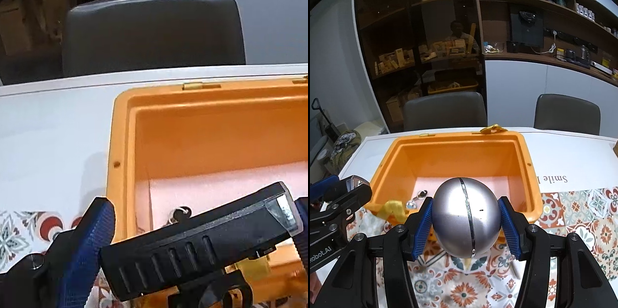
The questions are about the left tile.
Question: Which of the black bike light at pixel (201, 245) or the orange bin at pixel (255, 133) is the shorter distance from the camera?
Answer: The black bike light

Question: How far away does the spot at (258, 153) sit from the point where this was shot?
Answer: 14.3 inches

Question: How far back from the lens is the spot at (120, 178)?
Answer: 9.3 inches

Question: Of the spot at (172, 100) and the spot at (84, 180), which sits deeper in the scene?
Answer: The spot at (84, 180)

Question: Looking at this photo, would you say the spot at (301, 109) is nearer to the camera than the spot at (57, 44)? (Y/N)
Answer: Y

